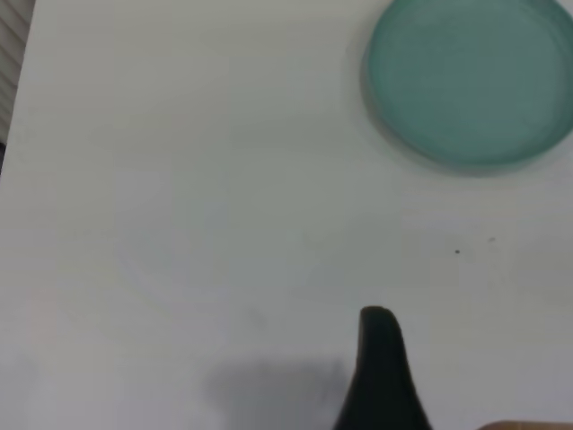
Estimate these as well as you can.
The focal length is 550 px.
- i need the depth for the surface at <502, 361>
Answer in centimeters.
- 45.2 cm
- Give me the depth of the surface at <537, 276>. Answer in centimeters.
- 47.0 cm
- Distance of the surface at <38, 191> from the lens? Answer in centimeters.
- 51.4 cm
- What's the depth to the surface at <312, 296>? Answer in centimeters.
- 47.4 cm
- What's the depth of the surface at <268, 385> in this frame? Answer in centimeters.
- 45.6 cm
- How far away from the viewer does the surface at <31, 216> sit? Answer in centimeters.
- 50.7 cm
